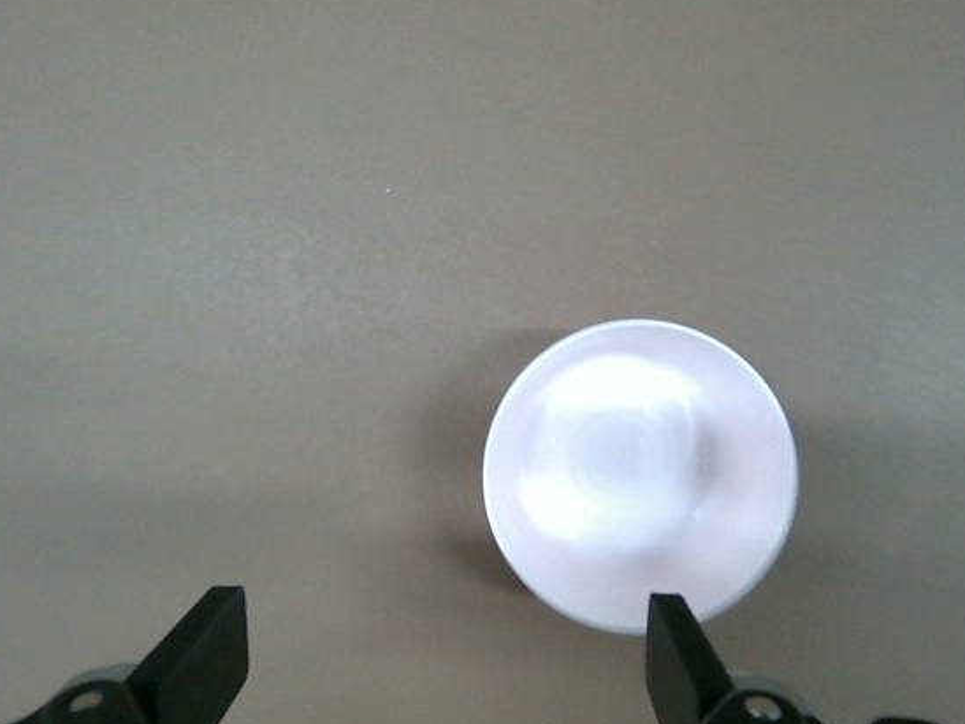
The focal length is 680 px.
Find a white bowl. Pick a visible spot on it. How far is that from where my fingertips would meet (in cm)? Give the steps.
Where the fingertips would meet: pixel (447, 632), depth: about 16.4 cm
White bowl: pixel (638, 473), depth: about 30.7 cm
Ahead = object depth - fingertip depth = 30.7 - 16.4 = 14.3 cm
Right of the fingertips: about 7.7 cm
Down from the fingertips: about -1.8 cm
Distance = sqrt(ahead^2 + right^2 + down^2) = sqrt(14.3^2 + 7.7^2 + (-1.8)^2) = 16.3 cm
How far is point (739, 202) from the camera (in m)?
0.305
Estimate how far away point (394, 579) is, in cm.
30.8
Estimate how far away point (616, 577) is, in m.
0.297
